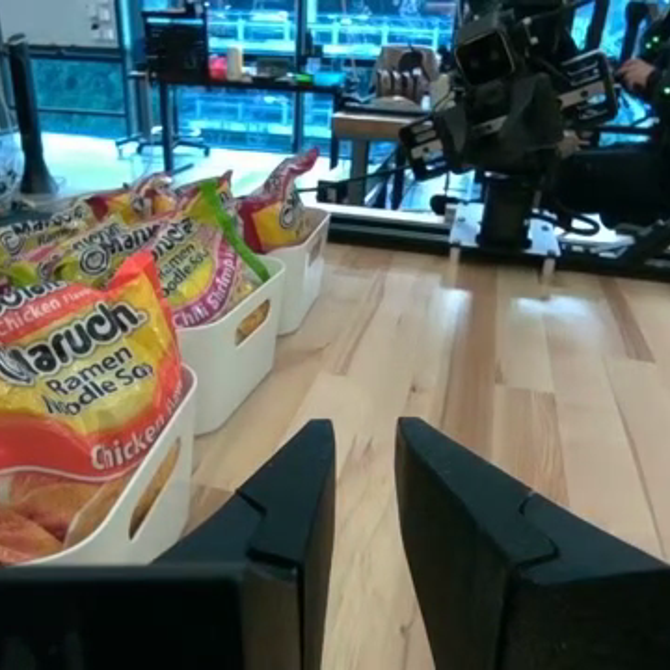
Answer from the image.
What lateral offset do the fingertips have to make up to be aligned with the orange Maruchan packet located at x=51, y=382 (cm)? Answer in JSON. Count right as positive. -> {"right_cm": -10.9}
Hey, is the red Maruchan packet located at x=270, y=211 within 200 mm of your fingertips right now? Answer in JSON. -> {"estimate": false}
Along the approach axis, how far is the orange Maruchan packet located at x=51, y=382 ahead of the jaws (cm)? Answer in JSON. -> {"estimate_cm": 11.5}
